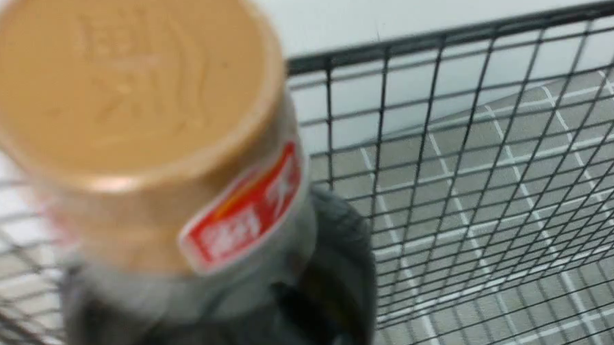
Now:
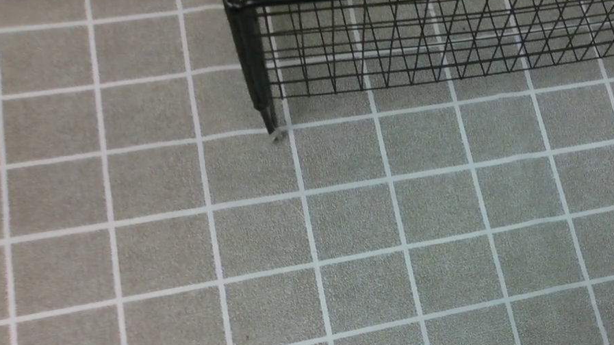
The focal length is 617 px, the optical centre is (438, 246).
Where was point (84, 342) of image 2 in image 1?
out of view
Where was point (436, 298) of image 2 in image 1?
out of view
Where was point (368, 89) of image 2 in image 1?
out of view
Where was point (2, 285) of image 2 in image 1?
out of view
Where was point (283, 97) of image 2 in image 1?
out of view
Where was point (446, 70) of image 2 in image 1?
out of view
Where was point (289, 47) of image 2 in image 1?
out of view
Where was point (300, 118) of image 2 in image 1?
out of view
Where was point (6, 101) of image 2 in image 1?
out of view
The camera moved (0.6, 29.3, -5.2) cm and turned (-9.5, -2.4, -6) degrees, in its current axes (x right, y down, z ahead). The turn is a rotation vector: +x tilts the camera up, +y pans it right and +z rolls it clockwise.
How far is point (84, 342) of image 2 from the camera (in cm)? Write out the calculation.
Match in image 1: out of view, so can't triangulate
Estimated depth ≈ 29.6 cm
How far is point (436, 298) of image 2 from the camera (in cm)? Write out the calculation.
Match in image 1: out of view, so can't triangulate
Estimated depth ≈ 32.7 cm
